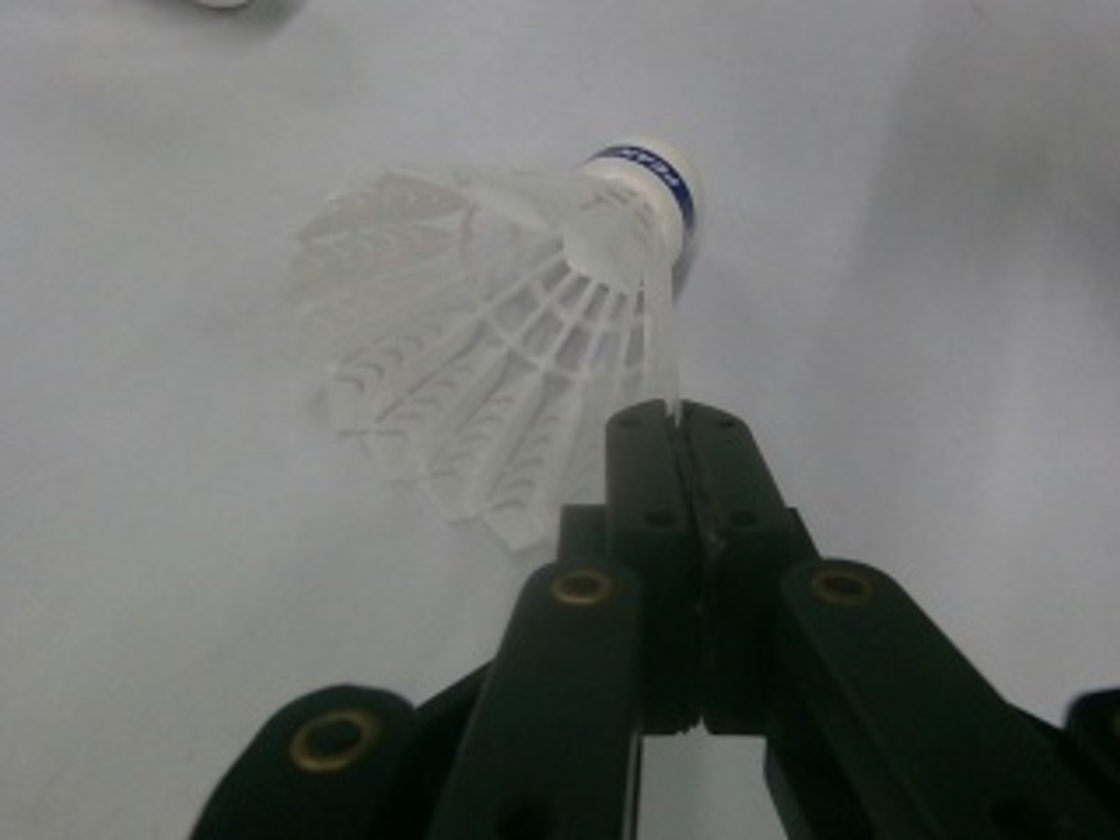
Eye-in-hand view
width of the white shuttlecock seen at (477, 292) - 60 millimeters
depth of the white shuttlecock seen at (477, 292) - 133 millimeters
